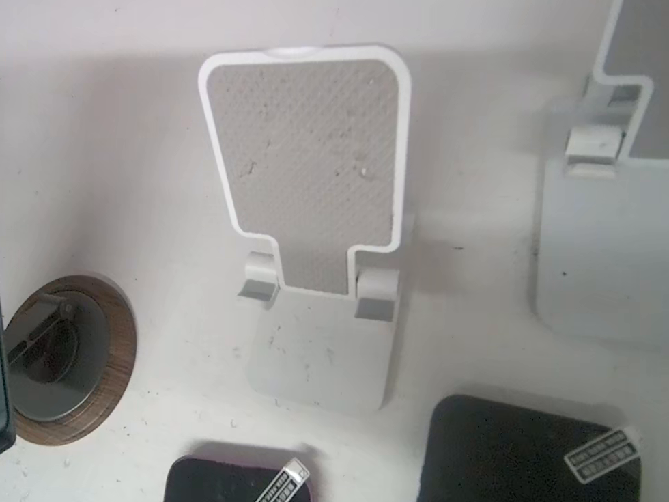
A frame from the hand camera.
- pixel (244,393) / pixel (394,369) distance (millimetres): 73
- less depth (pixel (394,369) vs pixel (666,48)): pixel (666,48)
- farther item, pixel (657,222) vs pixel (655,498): pixel (657,222)
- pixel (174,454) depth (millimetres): 213
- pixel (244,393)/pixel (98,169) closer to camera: pixel (244,393)
